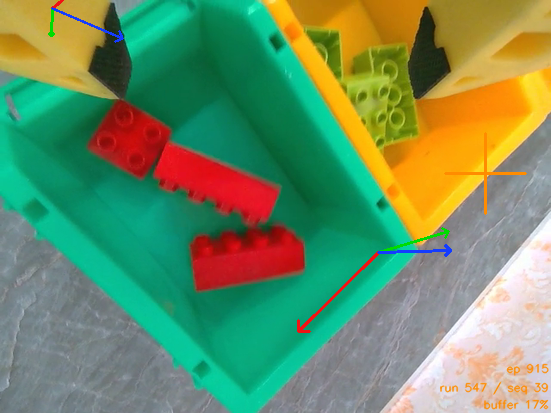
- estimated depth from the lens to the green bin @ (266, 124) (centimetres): 19
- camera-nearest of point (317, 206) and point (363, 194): point (363, 194)
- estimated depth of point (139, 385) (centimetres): 21
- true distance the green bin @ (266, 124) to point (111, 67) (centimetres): 12
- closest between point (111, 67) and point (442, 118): point (111, 67)
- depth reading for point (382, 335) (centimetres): 27
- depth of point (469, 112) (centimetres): 22
